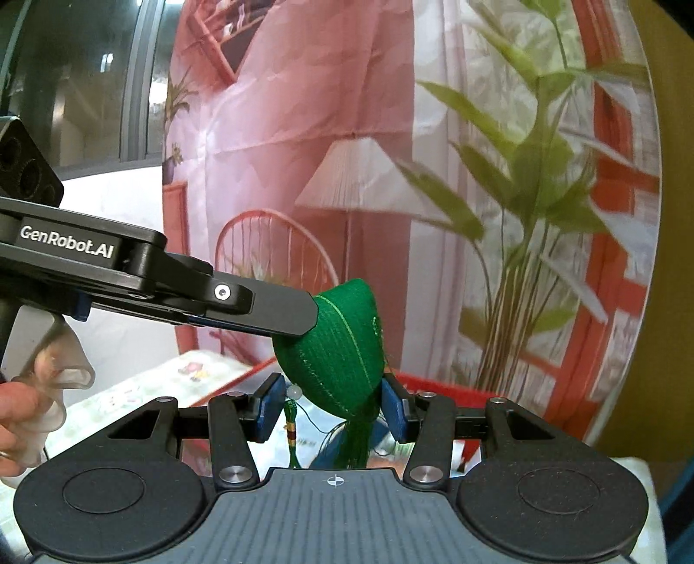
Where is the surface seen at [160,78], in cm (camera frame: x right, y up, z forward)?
(-75.0, 97.8, 101.6)

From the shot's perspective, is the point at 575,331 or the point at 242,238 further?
the point at 242,238

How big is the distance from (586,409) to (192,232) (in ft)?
3.33

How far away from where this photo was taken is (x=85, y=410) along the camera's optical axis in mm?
445

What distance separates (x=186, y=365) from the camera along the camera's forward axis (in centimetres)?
64.4

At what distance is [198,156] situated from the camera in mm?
781

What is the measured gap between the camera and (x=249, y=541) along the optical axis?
0.128 feet

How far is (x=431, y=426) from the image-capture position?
0.248 ft

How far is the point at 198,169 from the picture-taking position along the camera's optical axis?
2.598 feet

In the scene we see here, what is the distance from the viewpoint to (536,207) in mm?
382

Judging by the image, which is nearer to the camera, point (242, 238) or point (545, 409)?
point (545, 409)

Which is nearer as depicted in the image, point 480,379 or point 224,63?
point 480,379

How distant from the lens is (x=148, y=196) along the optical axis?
1.04 meters

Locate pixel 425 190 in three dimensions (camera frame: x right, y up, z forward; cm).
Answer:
(14.4, 17.1, 46.5)

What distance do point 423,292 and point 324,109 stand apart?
37.4cm

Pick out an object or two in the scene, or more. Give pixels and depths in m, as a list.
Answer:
- green stuffed pouch [342, 347]: 0.126 m
- checked tablecloth [187, 372]: 0.615 m

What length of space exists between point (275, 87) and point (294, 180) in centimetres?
22.9

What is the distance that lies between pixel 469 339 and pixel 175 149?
963mm
